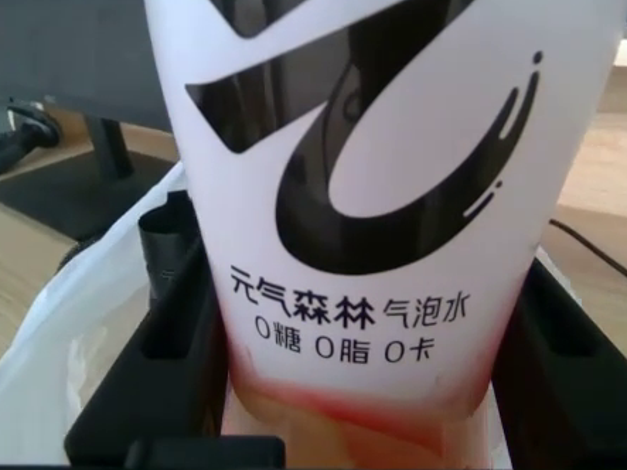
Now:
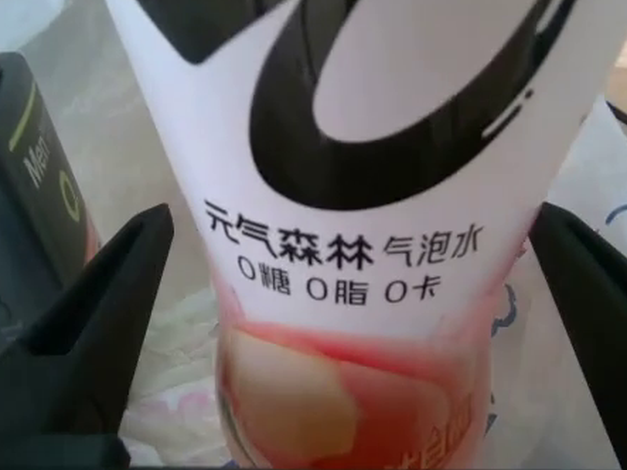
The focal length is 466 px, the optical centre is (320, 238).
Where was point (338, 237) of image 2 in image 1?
moved
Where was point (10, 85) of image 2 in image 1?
hidden
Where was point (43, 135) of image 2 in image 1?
hidden
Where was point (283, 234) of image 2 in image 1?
moved
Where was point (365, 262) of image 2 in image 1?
moved
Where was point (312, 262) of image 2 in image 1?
moved
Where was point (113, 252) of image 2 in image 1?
on the gripper
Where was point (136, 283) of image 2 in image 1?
on the gripper
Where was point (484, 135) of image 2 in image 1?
on the gripper
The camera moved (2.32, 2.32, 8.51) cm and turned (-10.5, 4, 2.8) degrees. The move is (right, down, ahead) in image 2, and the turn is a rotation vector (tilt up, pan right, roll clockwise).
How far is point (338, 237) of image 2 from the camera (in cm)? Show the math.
Same point in image 1: it moved, so can't triangulate
Depth by eye: about 6.0 cm
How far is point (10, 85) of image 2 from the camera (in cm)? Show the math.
Same point in image 1: hidden, so can't triangulate
Depth by eye: about 11.2 cm
